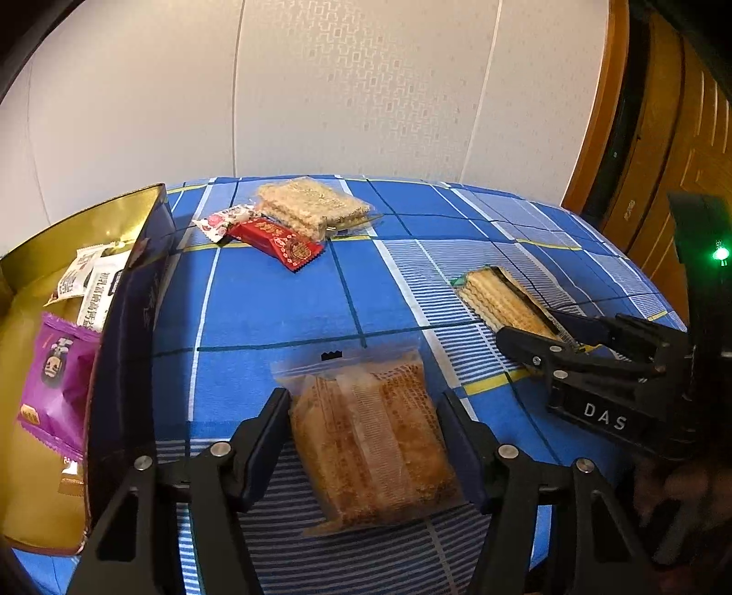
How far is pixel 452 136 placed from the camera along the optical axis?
39.2 cm

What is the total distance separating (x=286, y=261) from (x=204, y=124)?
30.0 centimetres

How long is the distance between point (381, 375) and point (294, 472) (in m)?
0.056

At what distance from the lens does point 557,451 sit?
4.53 inches

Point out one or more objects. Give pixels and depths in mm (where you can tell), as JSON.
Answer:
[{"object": "wooden door", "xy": [663, 151]}, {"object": "blue checked cloth", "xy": [274, 302], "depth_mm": 169}, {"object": "purple packet", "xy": [57, 380]}, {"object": "small pink-and-white packet", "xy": [224, 220], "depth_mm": 206}, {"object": "clear-wrapped brown pastry pack", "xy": [371, 440]}, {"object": "red packet", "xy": [278, 240], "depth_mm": 194}]

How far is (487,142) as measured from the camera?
0.411 metres

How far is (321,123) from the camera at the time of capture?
333 mm

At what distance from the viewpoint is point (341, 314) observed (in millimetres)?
169

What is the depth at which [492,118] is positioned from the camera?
37.6 cm

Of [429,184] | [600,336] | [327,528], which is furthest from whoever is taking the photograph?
[429,184]

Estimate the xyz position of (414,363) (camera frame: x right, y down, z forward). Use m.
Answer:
(0.022, 0.021, 0.124)

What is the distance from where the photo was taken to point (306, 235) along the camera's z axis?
21.2 cm

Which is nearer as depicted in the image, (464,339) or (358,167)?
(464,339)

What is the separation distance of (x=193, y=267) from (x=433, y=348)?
18.1cm

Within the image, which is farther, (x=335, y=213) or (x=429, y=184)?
(x=429, y=184)

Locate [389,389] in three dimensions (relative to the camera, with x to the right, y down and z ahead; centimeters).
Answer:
(1.0, 2.9, 11.1)

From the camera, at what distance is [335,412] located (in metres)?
0.102

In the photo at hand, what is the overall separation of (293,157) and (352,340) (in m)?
0.339
